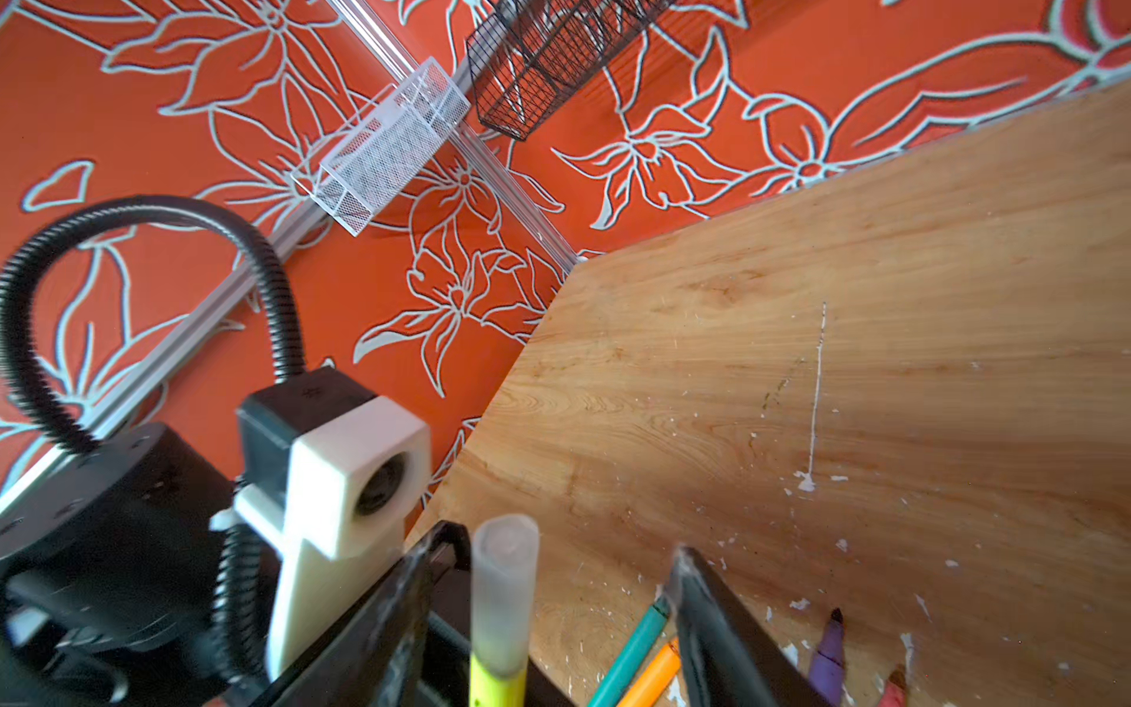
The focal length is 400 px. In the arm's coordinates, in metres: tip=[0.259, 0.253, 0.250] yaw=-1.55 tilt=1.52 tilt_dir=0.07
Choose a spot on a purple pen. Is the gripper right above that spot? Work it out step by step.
Purple pen: at (826, 668)
Going straight down, the gripper lands at: (548, 568)
Error right in the picture ≈ 0.003 m
Error up in the picture ≈ 0.044 m (as if seen from straight overhead; perspective puts the point's pixel below the landing spot)
Picture right, in the arm's axes = (cos(yaw), sin(yaw)) = (cos(-1.55), sin(-1.55)) = (0.021, -1.000)
Picture up, in the arm's axes = (-sin(yaw), cos(yaw)) = (1.000, 0.021)
Move = error right × picture right + error up × picture up = 0.003 × (0.021, -1.000) + 0.044 × (1.000, 0.021) = (0.044, -0.002) m
Target = tip + move = (0.259, 0.253) + (0.044, -0.002) = (0.303, 0.251) m
Distance to move = √(0.044² + (-0.002)²) = 0.044 m
Lined up (within 0.02 m)? 0.044 ≥ 0.02, so no
